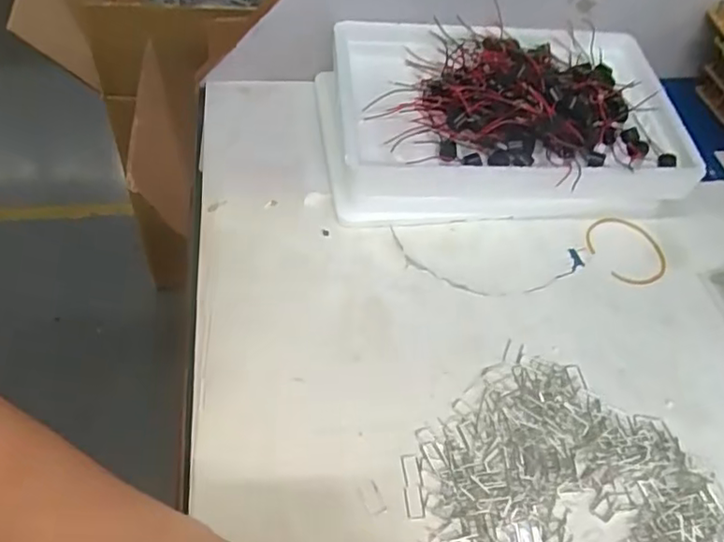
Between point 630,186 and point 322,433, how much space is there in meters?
0.258

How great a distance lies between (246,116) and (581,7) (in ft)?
0.932

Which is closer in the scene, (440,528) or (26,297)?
(440,528)

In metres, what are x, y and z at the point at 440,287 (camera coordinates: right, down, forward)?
(0.049, 0.010, 0.385)

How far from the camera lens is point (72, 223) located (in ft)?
4.427

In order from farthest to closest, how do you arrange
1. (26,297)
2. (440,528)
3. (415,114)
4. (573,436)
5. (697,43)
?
1. (26,297)
2. (697,43)
3. (415,114)
4. (573,436)
5. (440,528)

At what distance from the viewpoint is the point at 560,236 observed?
0.418m

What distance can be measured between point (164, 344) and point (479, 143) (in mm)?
994

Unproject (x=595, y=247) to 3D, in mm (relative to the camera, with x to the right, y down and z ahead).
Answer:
(155, -16, 413)

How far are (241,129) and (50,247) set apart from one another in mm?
919

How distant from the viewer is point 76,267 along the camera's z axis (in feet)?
4.109

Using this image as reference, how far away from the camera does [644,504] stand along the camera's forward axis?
12.13 inches

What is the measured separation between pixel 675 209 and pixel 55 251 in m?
1.182

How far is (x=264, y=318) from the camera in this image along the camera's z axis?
1.159ft

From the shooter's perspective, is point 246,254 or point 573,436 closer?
point 573,436

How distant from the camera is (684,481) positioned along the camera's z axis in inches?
12.46

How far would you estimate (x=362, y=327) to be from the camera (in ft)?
1.182

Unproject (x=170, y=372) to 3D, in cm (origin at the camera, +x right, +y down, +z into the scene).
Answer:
(-39.0, 20.7, 125.0)

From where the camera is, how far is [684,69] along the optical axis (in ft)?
1.826

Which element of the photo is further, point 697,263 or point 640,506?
point 697,263

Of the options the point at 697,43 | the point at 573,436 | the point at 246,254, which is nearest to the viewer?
the point at 573,436

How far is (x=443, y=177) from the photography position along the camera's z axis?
15.36 inches

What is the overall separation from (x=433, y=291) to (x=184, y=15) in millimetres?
610
